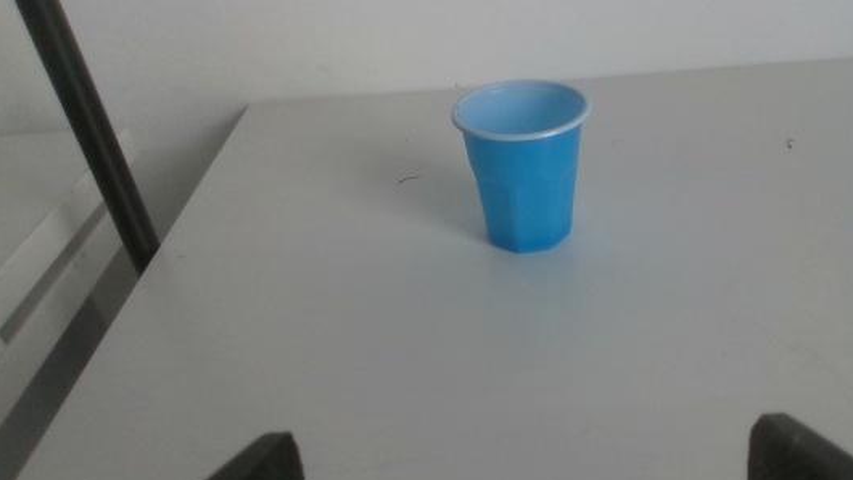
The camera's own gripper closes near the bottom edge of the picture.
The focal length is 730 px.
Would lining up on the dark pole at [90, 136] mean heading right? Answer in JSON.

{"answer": false}

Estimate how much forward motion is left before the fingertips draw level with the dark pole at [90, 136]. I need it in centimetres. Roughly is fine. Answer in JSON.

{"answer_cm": 31}

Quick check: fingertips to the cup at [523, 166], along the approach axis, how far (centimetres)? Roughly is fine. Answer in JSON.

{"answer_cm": 26}

